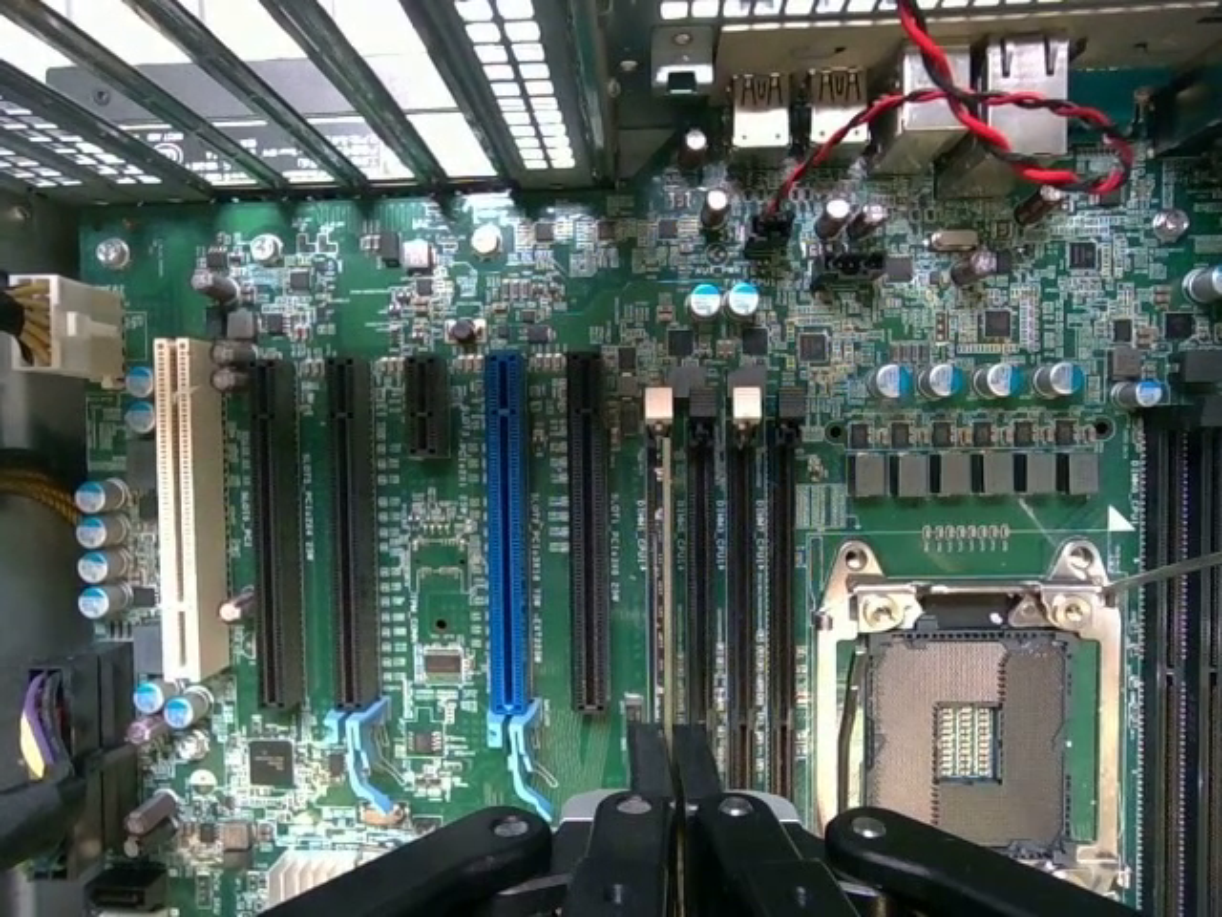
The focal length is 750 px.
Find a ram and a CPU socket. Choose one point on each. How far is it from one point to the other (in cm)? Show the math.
Ram: at (661, 574), depth ~ 18.6 cm
CPU socket: at (963, 736), depth ~ 18.8 cm
Offset across the image ~ 8.7 cm
Depth offset = 18.8 - 18.6 = 0.2 cm
Straight-line distance = sqrt(offset across the image**2 + depth offset**2) = sqrt(8.7**2 + 0.2**2) = 8.7 cm
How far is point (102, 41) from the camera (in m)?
0.123
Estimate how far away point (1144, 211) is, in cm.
18.3
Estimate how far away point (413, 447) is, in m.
0.187
